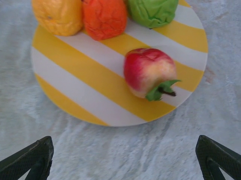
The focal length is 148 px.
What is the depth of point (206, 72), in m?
0.208
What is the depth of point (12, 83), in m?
0.207
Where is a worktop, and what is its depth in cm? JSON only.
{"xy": [113, 150], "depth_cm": 17.7}
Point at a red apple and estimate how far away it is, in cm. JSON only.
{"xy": [150, 73], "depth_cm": 15.1}
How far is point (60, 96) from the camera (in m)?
0.189
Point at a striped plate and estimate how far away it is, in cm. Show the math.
Location: (75, 93)
Edge pixels: (40, 83), (207, 53)
Span in the image = √((207 - 40)² + (83 - 53)²) = 170 px
Real span ≈ 23.1 cm
Depth = focal length × real span / span in the image = 148 × 23.1 / 170 = 20.1 cm
